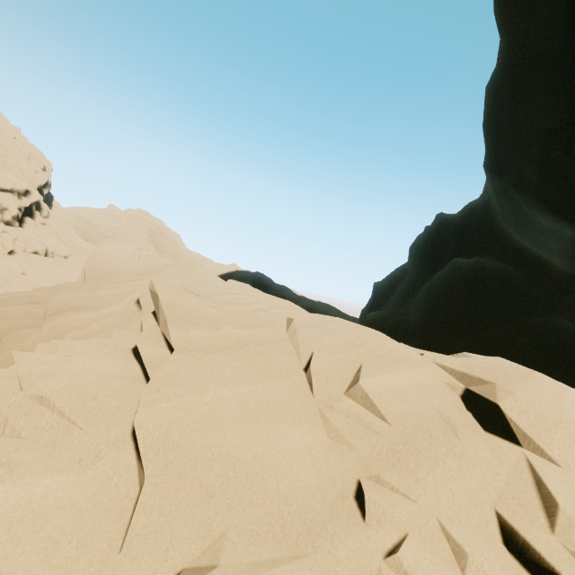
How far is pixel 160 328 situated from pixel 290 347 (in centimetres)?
190

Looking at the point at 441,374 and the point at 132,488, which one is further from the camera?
the point at 441,374

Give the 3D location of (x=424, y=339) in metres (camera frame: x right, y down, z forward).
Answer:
(6.36, 2.40, 13.35)

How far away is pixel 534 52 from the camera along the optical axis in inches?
312

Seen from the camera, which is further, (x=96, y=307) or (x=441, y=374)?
(x=96, y=307)

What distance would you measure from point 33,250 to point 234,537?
39.6 metres

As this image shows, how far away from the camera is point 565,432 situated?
2.81 m

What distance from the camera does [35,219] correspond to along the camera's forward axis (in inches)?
1426

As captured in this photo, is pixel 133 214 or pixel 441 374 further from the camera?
pixel 133 214

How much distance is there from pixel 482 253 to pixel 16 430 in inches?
633

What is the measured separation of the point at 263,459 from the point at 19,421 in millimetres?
2298

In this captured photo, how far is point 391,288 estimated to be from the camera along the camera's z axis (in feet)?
72.0

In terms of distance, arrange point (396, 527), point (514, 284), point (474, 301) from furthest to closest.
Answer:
point (474, 301) > point (514, 284) > point (396, 527)

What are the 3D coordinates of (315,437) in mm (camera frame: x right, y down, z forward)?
(302, 1597, 3068)

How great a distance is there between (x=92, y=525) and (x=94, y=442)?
0.64 m

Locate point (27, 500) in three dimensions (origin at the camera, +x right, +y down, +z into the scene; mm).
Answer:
(-2037, 1671, 2252)

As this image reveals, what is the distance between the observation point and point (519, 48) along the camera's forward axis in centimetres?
830

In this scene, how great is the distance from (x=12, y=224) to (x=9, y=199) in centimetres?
323

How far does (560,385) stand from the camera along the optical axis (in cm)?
333

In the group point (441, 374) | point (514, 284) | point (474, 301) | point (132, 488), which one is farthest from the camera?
point (474, 301)

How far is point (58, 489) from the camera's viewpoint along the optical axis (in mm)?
2404

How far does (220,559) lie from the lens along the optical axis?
81.8 inches

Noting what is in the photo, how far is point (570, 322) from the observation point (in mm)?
9516
